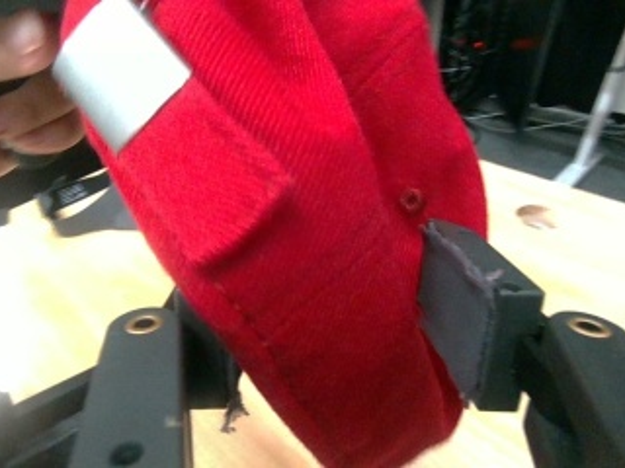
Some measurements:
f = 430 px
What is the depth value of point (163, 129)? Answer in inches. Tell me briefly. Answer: About 3.3 in from the camera.
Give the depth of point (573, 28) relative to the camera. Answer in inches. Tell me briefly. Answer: Somewhere near 70.4 in.
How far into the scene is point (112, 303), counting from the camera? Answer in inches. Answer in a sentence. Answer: I'd estimate 16.7 in.
